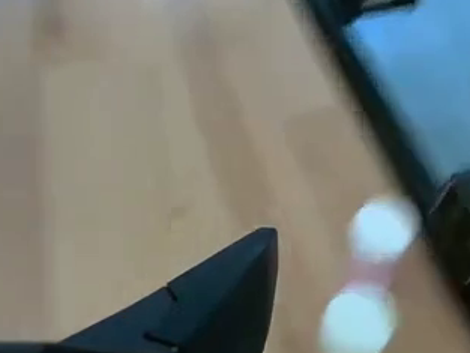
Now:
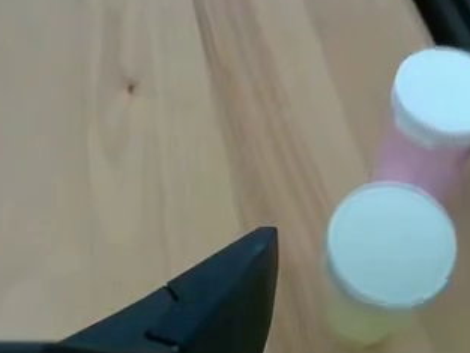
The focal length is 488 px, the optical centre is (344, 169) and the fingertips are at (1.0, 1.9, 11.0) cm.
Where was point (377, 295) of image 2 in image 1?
out of view
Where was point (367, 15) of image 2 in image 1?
[337, 152]
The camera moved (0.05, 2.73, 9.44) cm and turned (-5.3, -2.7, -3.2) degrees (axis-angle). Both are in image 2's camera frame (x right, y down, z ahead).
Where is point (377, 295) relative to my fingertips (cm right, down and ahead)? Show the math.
In image 1: out of view, so can't triangulate
Depth ≈ 9.3 cm
Right of the camera = (x − centre x) × depth / focal length = (377 − 344) × 9.3 / 488 = 0.6 cm
Down from the camera = (y − centre y) × depth / focal length = (295 − 169) × 9.3 / 488 = 2.4 cm
Offset = (right, down, depth) − fingertips = (0.6, 2.4, 9.3) − (1.0, 1.9, 11.0) = (-0.4, 0.5, -1.7) cm
If I closed now, would that point be between the fingertips? yes
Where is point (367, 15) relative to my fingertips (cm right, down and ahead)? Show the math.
In image 1: (337, 152)
Lens distortion: small
Without the rotation = (337, 152) rotated by (5.3, 2.7, 3.2) degrees = (362, 107)
Shift in y = 107 − 15 = 92 px
Pixels from centre = 107 − 169 = -62 px
Depth = (focal length × move down − pixels from centre × move ahead) / shift = (488 × 2.73 − (-62) × 9.44) / 92 = (1332.24 − (-585.28)) / 92 = 1917.52 / 92 = 20.8 cm
Right of the camera = (x − centre x) × depth / focal length = (367 − 344) × 20.8 / 488 = 1.0 cm
Down from the camera = (y − centre y) × depth / focal length = (15 − 169) × 20.8 / 488 = -6.6 cm
Offset = (right, down, depth) − fingertips = (1.0, -6.6, 20.8) − (1.0, 1.9, 11.0) = (0.0, -8.5, 9.8) cm
If I closed now, would that point be between the fingertips? no
